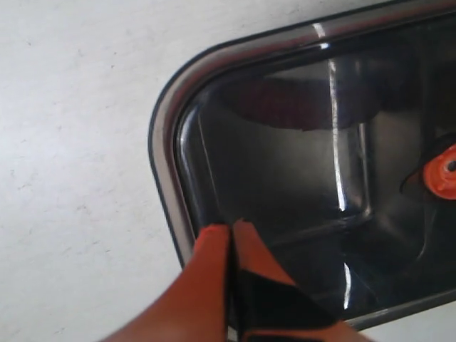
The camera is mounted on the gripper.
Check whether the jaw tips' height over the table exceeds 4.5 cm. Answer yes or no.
yes
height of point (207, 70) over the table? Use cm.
5.9 cm
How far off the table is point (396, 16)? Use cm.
5.6 cm
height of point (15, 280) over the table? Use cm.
0.0 cm
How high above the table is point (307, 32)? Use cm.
5.9 cm
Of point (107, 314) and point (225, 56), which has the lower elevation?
point (107, 314)
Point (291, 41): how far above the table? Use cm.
6.0 cm
